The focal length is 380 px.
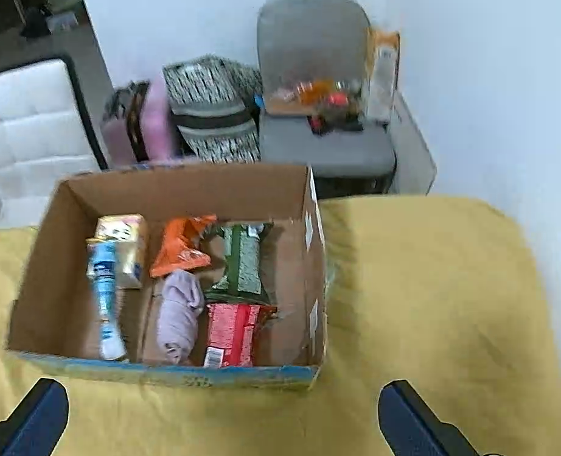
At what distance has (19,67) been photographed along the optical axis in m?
0.727

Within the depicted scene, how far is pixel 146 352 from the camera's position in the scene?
420 millimetres

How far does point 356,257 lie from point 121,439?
1.244ft

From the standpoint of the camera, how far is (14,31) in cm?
316.4

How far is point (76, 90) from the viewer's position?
77.7cm

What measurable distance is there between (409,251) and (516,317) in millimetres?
184

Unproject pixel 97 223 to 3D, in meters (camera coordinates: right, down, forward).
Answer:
(-0.278, -0.012, 0.525)

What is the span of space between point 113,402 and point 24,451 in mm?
378

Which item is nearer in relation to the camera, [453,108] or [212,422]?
[212,422]

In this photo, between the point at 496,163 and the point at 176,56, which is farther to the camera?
the point at 176,56

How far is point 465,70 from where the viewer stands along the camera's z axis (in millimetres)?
679

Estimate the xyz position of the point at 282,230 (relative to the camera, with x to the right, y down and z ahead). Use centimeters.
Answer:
(0.3, 0.3, 53.2)

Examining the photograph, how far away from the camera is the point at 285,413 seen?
0.385 meters

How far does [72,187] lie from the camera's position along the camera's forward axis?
1.527 feet

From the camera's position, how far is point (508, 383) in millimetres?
380

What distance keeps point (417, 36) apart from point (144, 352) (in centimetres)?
99.6

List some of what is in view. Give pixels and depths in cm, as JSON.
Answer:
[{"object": "orange packet", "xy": [181, 246], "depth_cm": 46.0}, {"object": "lilac cloth", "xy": [178, 316], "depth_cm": 41.0}, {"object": "green packet", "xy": [242, 261], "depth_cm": 44.5}, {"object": "open cardboard box", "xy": [41, 276], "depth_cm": 39.3}, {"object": "red packet", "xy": [234, 333], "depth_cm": 40.6}, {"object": "blue-and-white pouch", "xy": [106, 288], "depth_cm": 40.8}]

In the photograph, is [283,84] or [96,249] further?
[283,84]
